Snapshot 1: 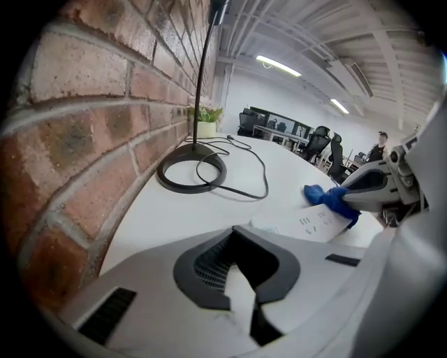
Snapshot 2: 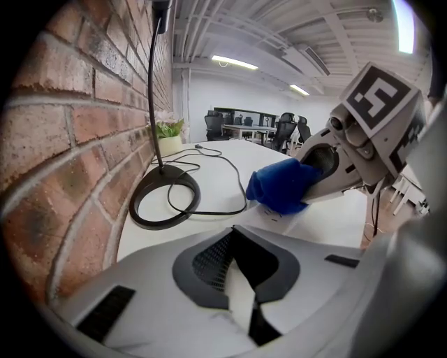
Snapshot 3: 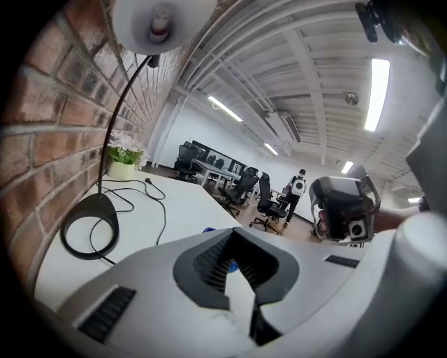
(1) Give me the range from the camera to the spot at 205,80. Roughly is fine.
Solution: 223 cm
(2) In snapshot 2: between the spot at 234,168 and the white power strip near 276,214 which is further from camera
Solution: the spot at 234,168
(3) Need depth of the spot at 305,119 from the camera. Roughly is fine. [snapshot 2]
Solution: 178 cm
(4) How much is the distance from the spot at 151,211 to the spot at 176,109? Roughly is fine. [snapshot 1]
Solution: 31 cm
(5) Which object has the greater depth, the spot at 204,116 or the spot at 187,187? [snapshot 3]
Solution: the spot at 204,116
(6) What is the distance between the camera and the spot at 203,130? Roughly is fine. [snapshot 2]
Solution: 338 cm
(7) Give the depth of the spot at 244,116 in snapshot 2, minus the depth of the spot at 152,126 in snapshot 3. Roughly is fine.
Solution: 187 cm
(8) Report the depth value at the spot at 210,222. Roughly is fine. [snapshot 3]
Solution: 39 cm
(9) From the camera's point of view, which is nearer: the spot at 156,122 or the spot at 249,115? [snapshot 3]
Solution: the spot at 156,122
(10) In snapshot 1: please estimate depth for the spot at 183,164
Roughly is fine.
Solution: 24 cm
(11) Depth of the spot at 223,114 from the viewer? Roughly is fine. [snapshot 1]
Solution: 50 cm
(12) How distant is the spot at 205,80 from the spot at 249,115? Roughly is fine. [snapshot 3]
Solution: 171 cm
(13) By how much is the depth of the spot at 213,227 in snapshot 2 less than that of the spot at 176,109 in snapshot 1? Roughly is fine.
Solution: 13 cm
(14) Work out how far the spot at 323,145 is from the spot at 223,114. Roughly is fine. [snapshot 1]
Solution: 182 cm
